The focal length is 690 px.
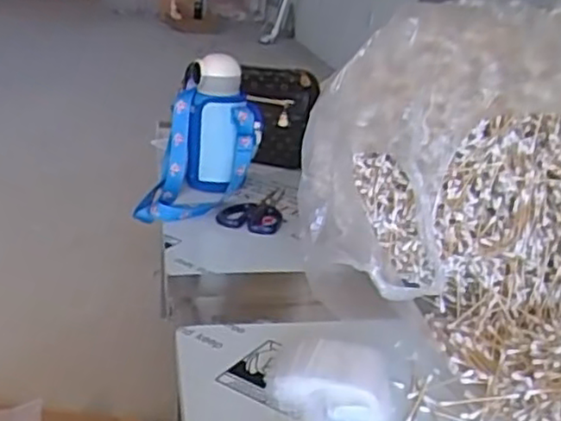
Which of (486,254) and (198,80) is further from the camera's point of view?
(198,80)

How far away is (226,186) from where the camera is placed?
3.557ft

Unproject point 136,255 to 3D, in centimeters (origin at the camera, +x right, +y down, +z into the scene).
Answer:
(-40.6, 12.8, 195.6)

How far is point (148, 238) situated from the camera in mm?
2030

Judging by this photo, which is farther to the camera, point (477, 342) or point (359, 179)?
point (359, 179)

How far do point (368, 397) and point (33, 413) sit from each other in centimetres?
68.2

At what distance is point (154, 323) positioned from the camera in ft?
5.098

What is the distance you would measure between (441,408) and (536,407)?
0.271ft

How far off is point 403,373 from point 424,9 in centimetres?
40.4

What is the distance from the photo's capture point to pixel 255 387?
631 mm

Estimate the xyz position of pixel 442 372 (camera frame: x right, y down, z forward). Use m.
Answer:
(0.156, 0.156, 0.660)

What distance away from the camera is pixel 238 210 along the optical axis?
1.012 metres

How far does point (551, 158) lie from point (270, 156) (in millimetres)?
562

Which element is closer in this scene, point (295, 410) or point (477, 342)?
point (295, 410)

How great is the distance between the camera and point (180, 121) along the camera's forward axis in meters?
1.064

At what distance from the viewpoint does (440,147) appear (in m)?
0.744

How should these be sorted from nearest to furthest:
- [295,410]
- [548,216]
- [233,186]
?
[295,410], [548,216], [233,186]

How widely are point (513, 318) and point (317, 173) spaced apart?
0.268 meters

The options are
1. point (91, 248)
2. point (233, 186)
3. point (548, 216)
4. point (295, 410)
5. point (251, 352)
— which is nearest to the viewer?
point (295, 410)

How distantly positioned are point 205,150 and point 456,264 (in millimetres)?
468

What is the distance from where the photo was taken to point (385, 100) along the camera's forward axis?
2.669 ft

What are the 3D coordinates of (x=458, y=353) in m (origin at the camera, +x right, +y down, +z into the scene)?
(0.179, 0.143, 0.684)

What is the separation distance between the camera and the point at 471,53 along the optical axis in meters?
0.744
